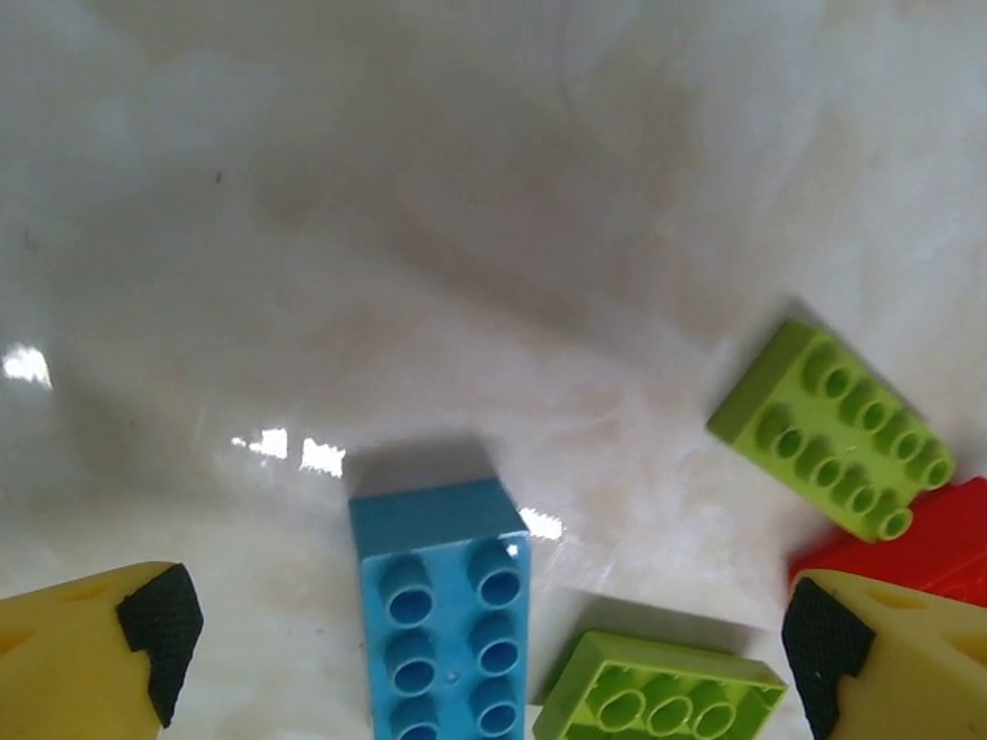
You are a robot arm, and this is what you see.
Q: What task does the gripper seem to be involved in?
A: Picking up toy building bricks
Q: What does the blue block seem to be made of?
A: The blue block seems to be made of plastic.
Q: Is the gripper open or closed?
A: Open
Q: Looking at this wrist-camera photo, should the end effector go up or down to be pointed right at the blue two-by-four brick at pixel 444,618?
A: Down, in the image.
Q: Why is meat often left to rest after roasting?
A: Resting lets the juices settle back through the meat so that fewer run out when it is cut.
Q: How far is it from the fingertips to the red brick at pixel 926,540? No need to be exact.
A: The gap is 0.13m.
